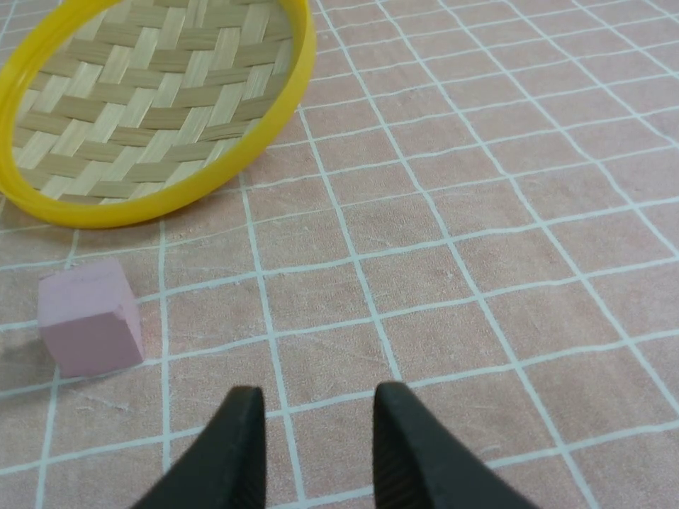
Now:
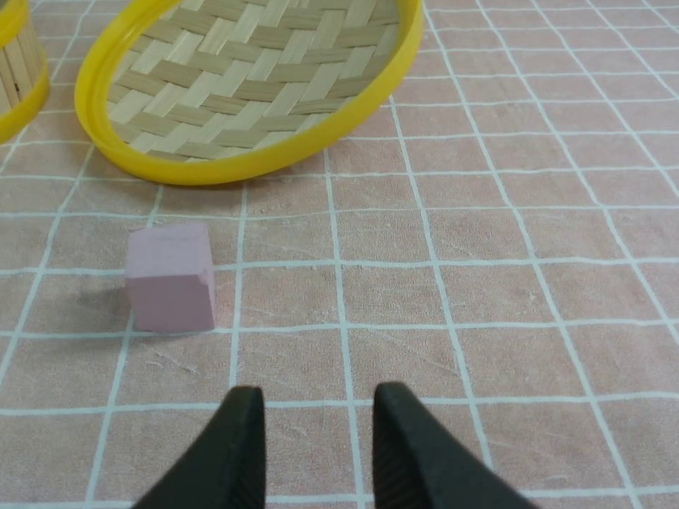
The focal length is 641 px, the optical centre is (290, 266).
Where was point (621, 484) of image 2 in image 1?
[553, 444]
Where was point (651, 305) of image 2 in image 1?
[564, 263]
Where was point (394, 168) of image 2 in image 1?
[307, 171]
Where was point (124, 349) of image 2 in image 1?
[53, 399]
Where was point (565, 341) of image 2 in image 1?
[485, 313]
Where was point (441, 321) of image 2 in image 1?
[366, 314]
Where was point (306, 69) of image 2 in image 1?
[207, 88]
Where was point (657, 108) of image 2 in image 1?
[552, 71]
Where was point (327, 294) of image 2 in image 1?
[252, 307]
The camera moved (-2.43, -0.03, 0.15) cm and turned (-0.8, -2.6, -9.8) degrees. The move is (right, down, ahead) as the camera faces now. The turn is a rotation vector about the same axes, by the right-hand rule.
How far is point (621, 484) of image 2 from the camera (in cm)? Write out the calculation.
Match in image 1: (553, 444)
Lens distortion: small
Corrected for the turn = (553, 444) rotated by (0.8, 2.6, 9.8) degrees = (552, 483)
Disparity in x = 552 - 621 = -69 px
Pixels from centre = 552 - 290 = 262 px
Depth = (focal length * move right - pixels from centre * move ahead) / disparity = (641 * (-2.43) - 262 * 0.15) / (-69) = (-1557.63 - 39.3) / (-69) = -1596.93 / (-69) = 23.1 cm
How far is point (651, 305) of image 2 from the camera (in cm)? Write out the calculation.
Match in image 1: (564, 263)
Lens distortion: small
Corrected for the turn = (564, 263) rotated by (0.8, 2.6, 9.8) degrees = (596, 304)
Disparity in x = 596 - 651 = -55 px
Pixels from centre = 596 - 290 = 306 px
Depth = (focal length * move right - pixels from centre * move ahead) / disparity = (641 * (-2.43) - 306 * 0.15) / (-55) = (-1557.63 - 45.9) / (-55) = -1603.53 / (-55) = 29.2 cm
